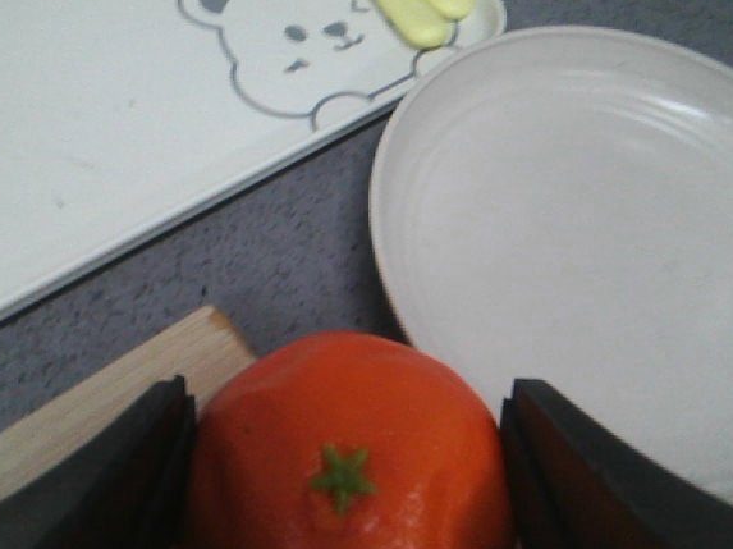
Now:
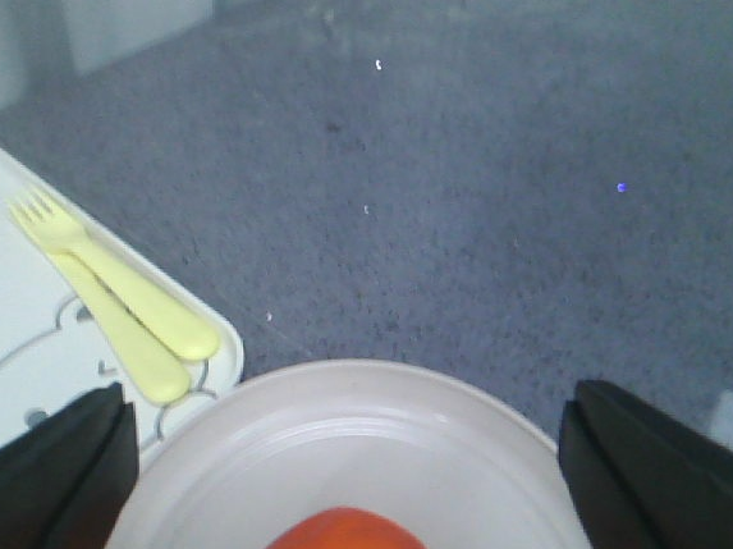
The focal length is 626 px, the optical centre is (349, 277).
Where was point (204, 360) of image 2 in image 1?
[456, 18]
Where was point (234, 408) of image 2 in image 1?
[511, 52]
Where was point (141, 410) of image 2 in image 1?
[395, 50]
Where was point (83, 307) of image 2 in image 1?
out of view
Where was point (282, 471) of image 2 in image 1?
[540, 128]
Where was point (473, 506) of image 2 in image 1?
[727, 195]
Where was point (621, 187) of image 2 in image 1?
out of view
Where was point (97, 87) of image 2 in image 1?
out of view
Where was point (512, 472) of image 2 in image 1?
out of view
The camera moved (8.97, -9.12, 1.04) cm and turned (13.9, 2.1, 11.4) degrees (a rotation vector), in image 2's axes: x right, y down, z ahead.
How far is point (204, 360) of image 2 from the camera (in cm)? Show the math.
In image 1: (456, 18)
Lens distortion: small
Corrected for the turn = (456, 18) rotated by (-13.9, -2.1, -11.4) degrees = (391, 170)
Parallax in y = 170 - 360 = -190 px
Pixels from centre = 170 - 277 = -107 px
Depth = (focal length * move down - pixels from centre * move ahead) / parallax = (626 * (-9.12) - (-107) * 1.04) / (-190) = (-5709.12 - (-111.28)) / (-190) = -5597.84 / (-190) = 29.5 cm
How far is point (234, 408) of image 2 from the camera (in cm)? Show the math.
In image 1: (511, 52)
Lens distortion: small
Corrected for the turn = (511, 52) rotated by (-13.9, -2.1, -11.4) degrees = (448, 190)
Parallax in y = 190 - 408 = -218 px
Pixels from centre = 190 - 277 = -87 px
Depth = (focal length * move down - pixels from centre * move ahead) / parallax = (626 * (-9.12) - (-87) * 1.04) / (-218) = (-5709.12 - (-90.48)) / (-218) = -5618.64 / (-218) = 25.8 cm
